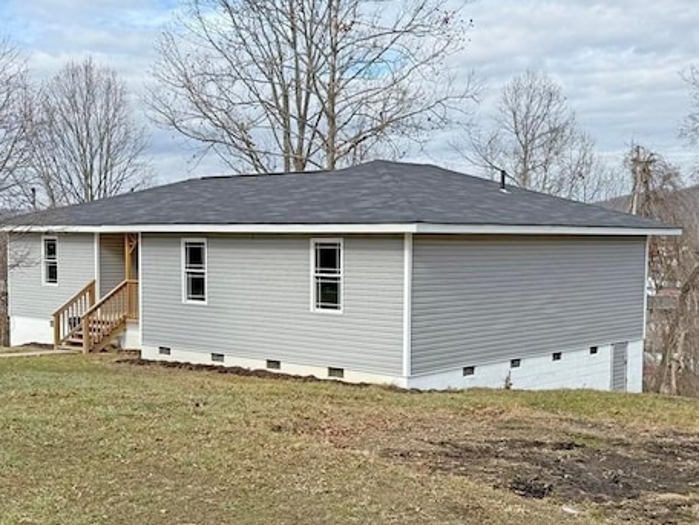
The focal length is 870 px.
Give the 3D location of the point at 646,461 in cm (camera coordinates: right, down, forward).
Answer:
(278, 186, 810)

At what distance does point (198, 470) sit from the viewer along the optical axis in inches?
261

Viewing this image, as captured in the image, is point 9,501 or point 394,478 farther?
point 394,478

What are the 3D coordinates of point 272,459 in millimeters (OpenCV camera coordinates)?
(-642, 1632, 7119)

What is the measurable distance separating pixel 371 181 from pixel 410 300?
12.7 ft

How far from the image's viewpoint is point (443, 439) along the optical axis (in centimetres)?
862

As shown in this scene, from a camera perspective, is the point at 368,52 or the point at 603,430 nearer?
the point at 603,430

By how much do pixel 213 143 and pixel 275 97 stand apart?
259 cm

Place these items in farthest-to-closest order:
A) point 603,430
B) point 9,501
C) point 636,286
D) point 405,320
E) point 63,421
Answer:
point 636,286 → point 405,320 → point 603,430 → point 63,421 → point 9,501

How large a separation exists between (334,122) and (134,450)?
2286 centimetres

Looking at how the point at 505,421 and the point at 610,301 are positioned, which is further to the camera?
the point at 610,301

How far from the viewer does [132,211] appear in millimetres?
18334

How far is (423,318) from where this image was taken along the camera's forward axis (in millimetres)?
13047

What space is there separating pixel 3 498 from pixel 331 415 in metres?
4.60

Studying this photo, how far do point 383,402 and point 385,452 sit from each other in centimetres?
327

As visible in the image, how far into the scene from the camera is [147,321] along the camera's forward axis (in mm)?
16677

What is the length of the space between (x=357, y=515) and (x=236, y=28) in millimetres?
25114

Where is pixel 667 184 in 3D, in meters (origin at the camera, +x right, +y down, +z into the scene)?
(10.24, -2.48, 28.25)

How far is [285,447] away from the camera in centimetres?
764

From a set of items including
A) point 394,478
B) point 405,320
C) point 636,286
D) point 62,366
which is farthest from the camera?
point 636,286

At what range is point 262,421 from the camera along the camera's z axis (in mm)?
8922

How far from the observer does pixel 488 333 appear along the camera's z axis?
561 inches

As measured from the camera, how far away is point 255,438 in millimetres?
7969
